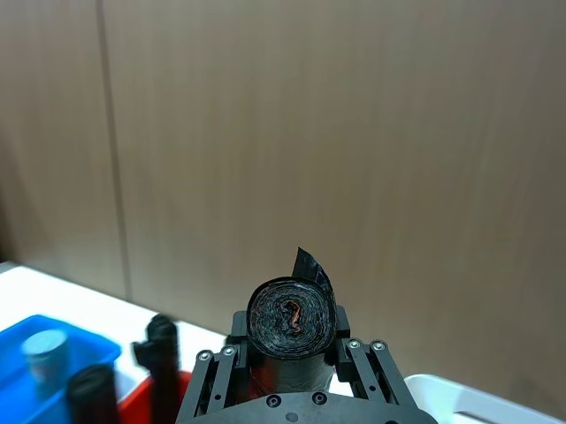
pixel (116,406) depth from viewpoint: 31.1 cm
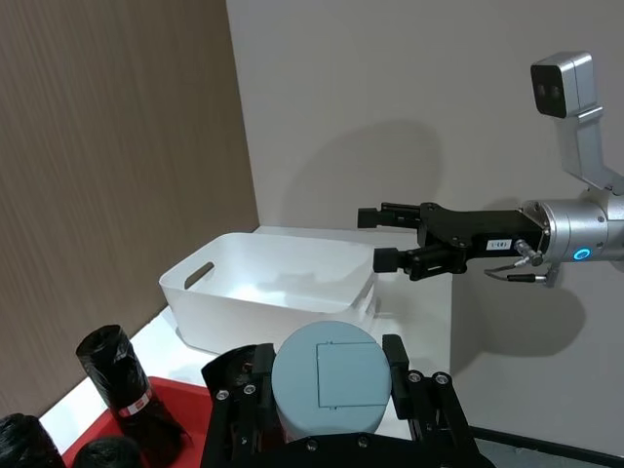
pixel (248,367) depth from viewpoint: 30.5 cm
